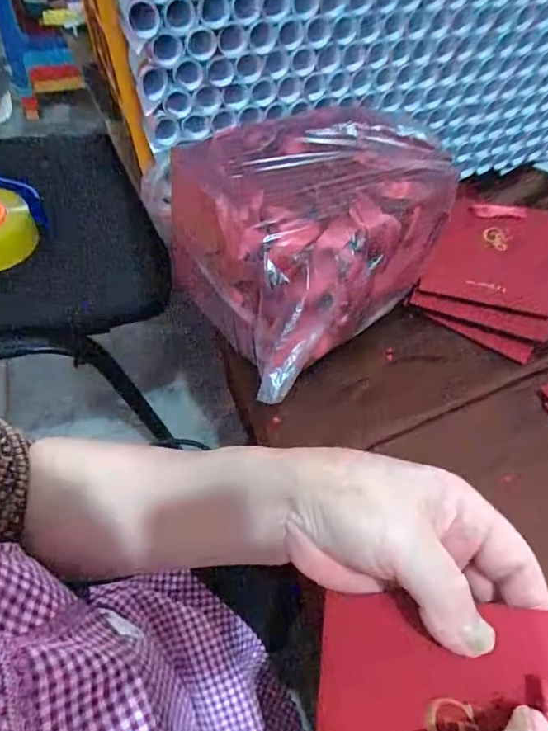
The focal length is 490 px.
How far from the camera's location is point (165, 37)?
0.455 meters

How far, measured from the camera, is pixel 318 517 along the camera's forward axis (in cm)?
20.7

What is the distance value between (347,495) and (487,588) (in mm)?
81

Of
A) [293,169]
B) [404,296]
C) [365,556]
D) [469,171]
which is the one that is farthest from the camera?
[469,171]

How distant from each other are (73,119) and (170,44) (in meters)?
1.335

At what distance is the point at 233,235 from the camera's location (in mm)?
414

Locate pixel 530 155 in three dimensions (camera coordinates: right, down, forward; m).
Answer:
(0.366, -0.299, 0.693)

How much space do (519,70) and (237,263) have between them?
465mm

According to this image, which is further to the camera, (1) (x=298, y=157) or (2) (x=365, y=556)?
(1) (x=298, y=157)

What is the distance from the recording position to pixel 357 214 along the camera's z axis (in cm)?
40.3

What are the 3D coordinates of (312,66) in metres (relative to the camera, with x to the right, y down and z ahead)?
(0.039, -0.303, 0.495)

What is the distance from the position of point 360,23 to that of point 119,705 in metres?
0.577

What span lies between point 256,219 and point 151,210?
0.196m

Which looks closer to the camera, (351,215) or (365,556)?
(365,556)

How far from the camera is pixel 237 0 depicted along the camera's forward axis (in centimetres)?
42.3

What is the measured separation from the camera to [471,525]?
20.9cm

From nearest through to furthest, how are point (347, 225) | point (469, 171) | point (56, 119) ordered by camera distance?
1. point (347, 225)
2. point (469, 171)
3. point (56, 119)

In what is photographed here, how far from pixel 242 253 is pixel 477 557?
0.289m

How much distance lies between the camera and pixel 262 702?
403 mm

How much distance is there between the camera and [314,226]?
0.396 m

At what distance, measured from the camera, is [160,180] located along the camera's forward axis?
53.4 centimetres

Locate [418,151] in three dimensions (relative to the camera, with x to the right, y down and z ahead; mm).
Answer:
(136, -202, 461)

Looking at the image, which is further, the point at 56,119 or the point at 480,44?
the point at 56,119
